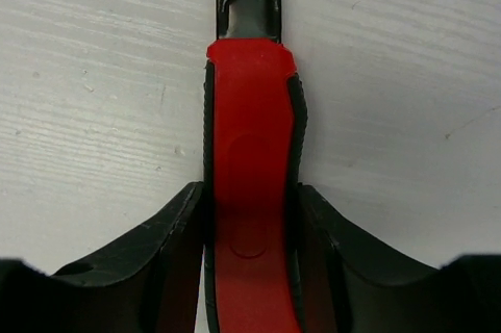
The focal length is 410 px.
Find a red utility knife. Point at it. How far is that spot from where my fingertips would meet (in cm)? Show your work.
Where the fingertips would meet: at (249, 193), depth ~ 14.9 cm
Red utility knife: at (254, 98), depth ~ 12.4 cm
Ahead = object depth - fingertip depth = 12.4 - 14.9 = -2.5 cm
Right of the fingertips ~ 0.1 cm
Down from the fingertips ~ -3.2 cm
Total distance = sqrt(ahead**2 + right**2 + down**2) = sqrt((-2.5)**2 + 0.1**2 + (-3.2)**2) = 4.1 cm
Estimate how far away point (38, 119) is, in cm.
14.6
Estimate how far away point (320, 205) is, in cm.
11.6
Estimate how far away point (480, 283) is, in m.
0.032
